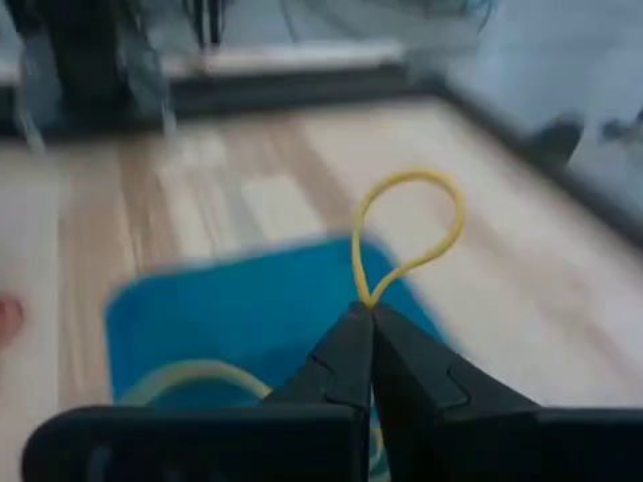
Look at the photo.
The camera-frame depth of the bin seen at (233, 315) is 218 millimetres.
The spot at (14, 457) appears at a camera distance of 190 millimetres.
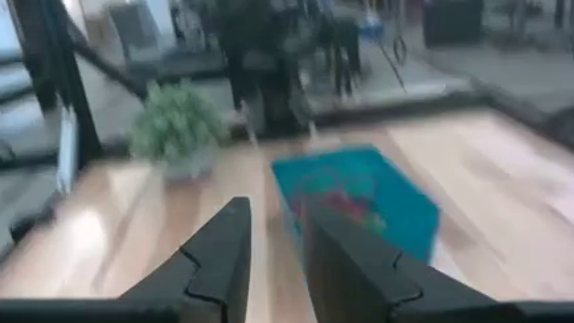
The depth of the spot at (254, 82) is 756 millimetres.
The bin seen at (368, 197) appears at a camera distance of 538 millimetres.
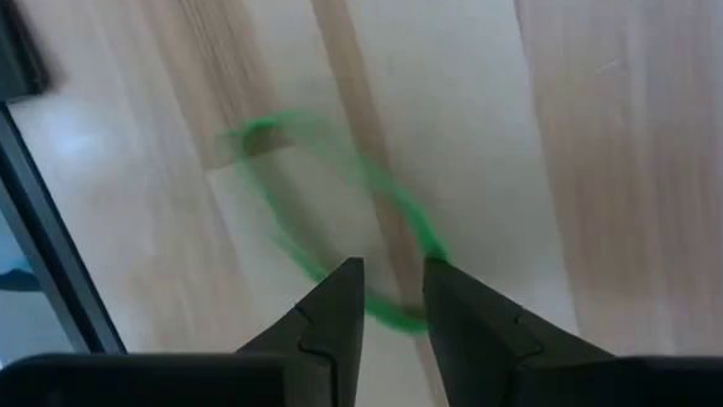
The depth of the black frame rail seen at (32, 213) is 130 millimetres.
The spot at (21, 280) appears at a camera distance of 137 millimetres.
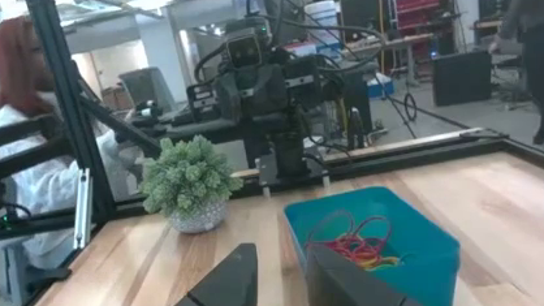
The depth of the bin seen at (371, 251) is 481 millimetres.
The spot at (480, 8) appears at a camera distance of 4228 millimetres.
